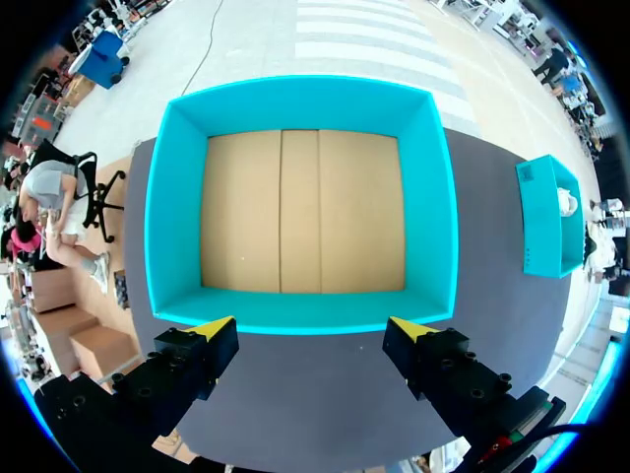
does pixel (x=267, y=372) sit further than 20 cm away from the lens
yes
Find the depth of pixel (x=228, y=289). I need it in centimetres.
about 33.1 cm
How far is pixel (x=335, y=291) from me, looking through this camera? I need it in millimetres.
about 333 mm
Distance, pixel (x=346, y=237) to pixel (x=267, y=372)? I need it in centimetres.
about 29.4 cm
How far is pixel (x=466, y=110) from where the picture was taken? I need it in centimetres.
about 35.4 cm
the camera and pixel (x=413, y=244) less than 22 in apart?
yes
